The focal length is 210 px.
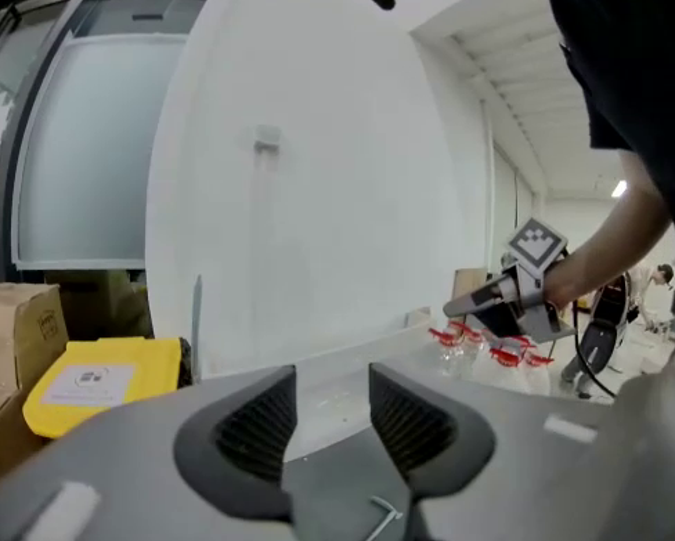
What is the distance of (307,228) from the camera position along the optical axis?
0.775 m

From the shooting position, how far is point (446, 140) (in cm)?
117.8

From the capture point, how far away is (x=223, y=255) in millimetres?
632

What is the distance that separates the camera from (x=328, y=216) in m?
0.813

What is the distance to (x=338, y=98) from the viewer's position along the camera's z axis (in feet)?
2.444

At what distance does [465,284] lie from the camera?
146.2 cm

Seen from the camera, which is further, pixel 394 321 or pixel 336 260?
pixel 394 321

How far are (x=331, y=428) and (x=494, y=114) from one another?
310.8cm

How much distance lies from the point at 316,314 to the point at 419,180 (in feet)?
2.988

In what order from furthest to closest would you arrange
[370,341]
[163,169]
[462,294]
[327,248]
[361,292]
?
[462,294]
[361,292]
[327,248]
[370,341]
[163,169]

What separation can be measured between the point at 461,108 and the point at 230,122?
1.731 metres

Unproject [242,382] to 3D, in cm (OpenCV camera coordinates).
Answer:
(-4.2, 5.0, 8.2)

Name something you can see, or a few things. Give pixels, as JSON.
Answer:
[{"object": "thin metal handle", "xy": [368, 540]}]

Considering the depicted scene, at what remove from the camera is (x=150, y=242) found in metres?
0.498

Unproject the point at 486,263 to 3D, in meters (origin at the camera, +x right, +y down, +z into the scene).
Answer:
(1.372, -0.060, 1.691)

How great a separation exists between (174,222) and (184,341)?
37.9cm

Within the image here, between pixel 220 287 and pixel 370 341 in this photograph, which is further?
pixel 370 341

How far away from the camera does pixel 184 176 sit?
20.66 inches
